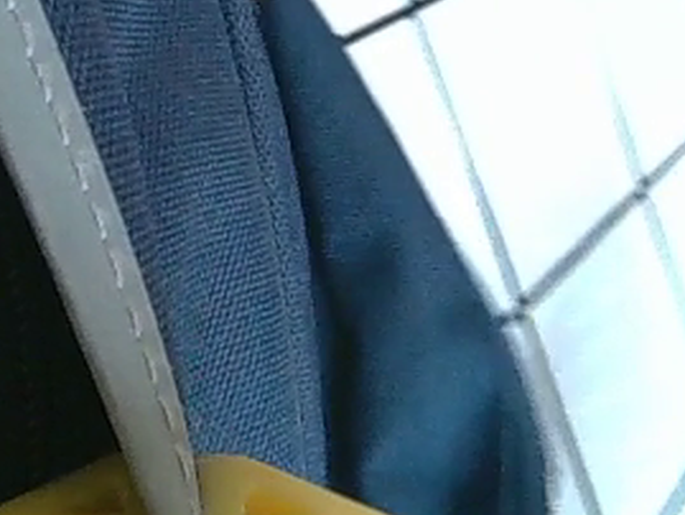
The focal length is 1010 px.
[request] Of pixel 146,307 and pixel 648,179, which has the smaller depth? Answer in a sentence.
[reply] That would be pixel 146,307.
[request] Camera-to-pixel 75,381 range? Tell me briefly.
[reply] 8.4 centimeters.
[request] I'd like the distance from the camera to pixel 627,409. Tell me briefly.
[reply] Estimated at 37.7 centimeters.
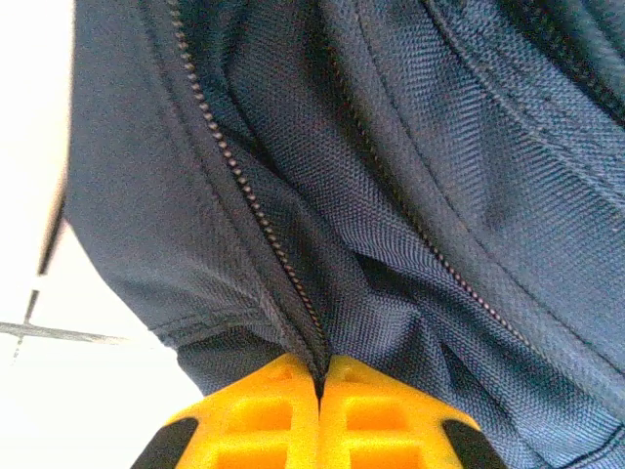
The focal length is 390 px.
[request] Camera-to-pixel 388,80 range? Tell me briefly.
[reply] 9.1 centimeters.
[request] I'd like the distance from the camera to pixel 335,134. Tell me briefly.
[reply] Estimated at 9.5 centimeters.
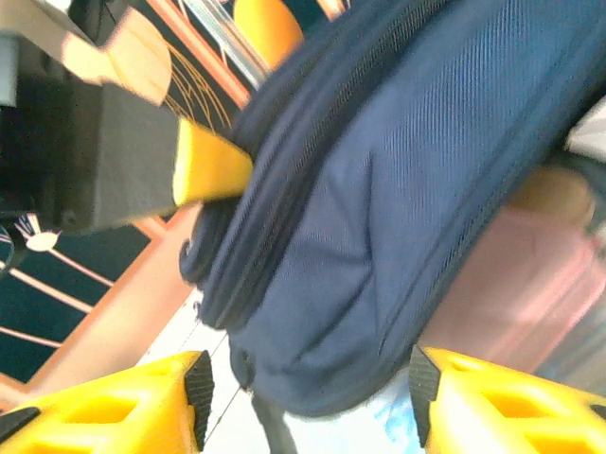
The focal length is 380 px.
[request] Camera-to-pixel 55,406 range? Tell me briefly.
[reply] 6.4 centimeters.
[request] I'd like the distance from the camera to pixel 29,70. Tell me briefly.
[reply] Estimated at 12.8 centimeters.
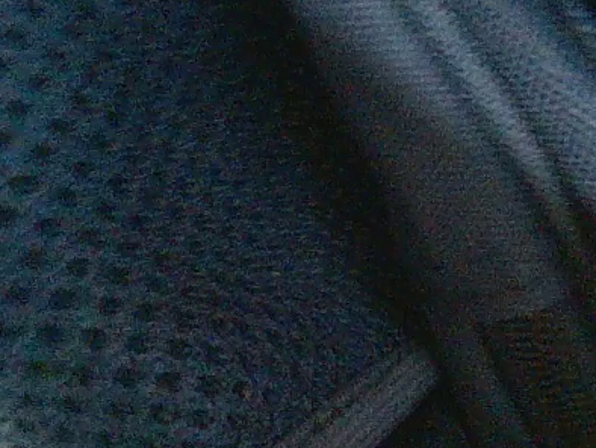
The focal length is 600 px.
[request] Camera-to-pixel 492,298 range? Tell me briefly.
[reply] 7.3 centimeters.
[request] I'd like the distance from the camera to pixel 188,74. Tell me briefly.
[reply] Estimated at 6.8 centimeters.
